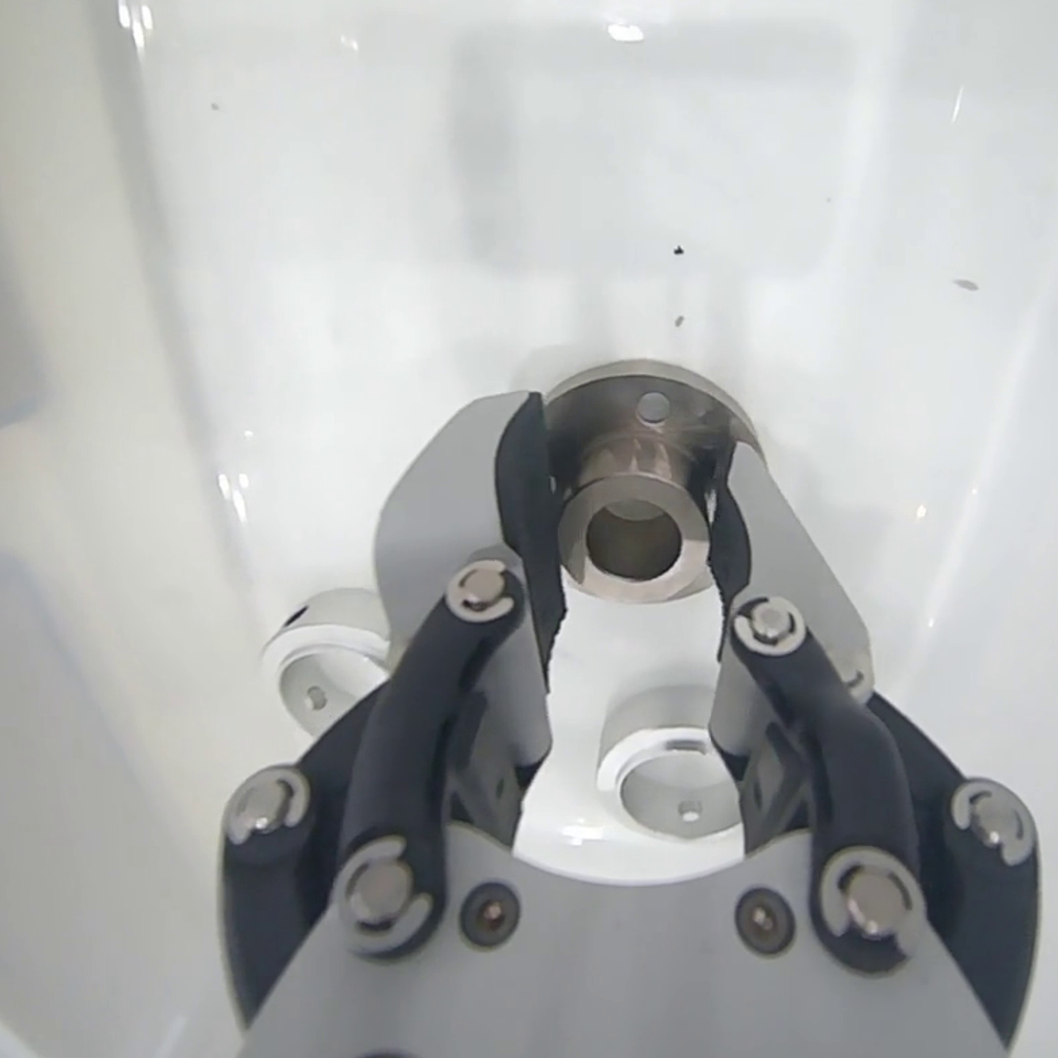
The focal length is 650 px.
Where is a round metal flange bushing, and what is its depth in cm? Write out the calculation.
Pixel: (637, 434)
Edge pixels: (645, 362), (668, 599)
Size in the image = sqrt((668 - 645)^2 + (599 - 362)^2) = 238 px
Real size: about 4.8 cm
Depth = focal length * real size / size in the image = 650 * 4.8 / 238 = 13.1 cm
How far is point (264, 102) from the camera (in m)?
0.116
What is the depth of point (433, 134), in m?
0.115
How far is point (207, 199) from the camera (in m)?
0.125
